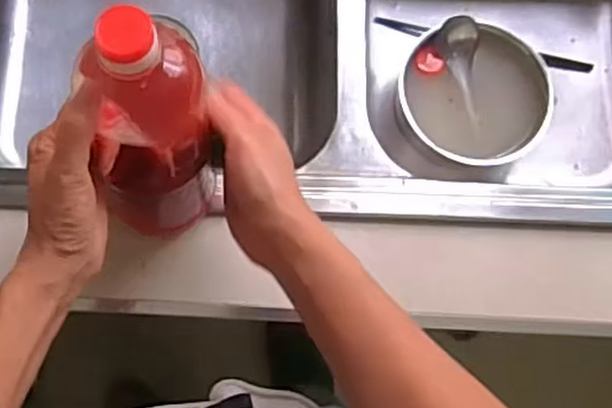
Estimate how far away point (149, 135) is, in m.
0.439
